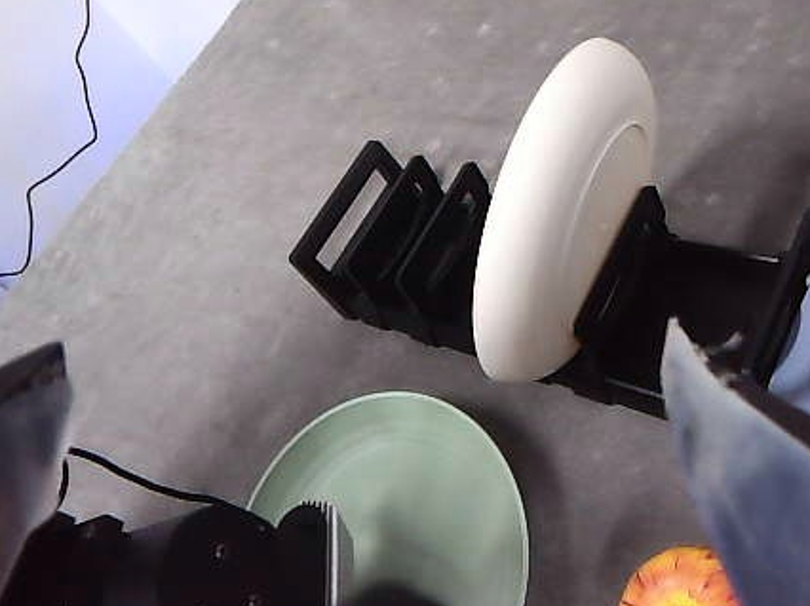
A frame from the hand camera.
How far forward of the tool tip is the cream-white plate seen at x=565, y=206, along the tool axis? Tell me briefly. Roughly 25.9 cm.
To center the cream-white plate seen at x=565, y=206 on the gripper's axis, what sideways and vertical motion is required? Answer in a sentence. You'd move 9.0 cm to the right and 7.5 cm down.
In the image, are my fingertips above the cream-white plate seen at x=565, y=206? No.
